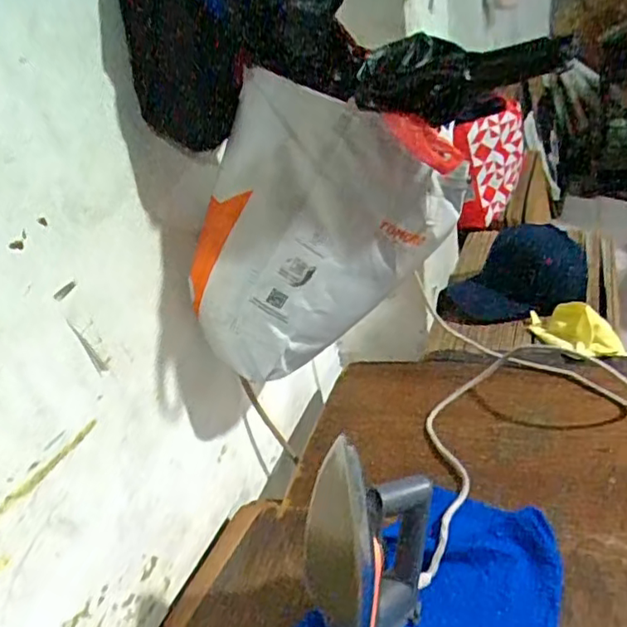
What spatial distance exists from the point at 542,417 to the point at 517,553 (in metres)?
0.238

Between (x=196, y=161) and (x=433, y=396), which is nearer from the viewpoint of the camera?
(x=196, y=161)

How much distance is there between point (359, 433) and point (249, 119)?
1.539 feet

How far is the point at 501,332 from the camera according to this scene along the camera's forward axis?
103.1 cm

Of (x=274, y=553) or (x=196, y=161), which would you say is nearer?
(x=196, y=161)

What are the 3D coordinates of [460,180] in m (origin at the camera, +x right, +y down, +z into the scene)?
(0.142, -0.129, 0.583)

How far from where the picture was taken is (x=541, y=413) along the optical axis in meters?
0.826

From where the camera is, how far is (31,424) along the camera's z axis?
499 millimetres

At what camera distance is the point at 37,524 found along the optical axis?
1.684ft

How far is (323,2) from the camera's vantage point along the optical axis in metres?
0.469

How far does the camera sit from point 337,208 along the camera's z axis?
568 mm

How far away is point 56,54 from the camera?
1.617 feet

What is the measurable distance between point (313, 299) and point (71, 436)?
0.846 ft

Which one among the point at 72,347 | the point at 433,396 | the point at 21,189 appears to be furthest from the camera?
the point at 433,396

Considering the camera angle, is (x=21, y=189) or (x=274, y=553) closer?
(x=21, y=189)

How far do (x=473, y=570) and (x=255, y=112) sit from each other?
50.7 centimetres

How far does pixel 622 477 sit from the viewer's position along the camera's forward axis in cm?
71.0

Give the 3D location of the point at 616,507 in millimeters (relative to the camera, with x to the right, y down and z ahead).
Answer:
(339, 217, 675)

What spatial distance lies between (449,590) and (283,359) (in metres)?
0.290

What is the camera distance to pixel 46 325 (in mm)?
504

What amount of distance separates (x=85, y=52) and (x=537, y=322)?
777 millimetres

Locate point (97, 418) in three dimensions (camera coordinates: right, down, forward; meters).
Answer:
(-0.204, 0.099, 0.570)

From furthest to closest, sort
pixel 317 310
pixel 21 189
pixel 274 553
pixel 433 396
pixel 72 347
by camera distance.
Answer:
pixel 433 396 → pixel 274 553 → pixel 317 310 → pixel 72 347 → pixel 21 189
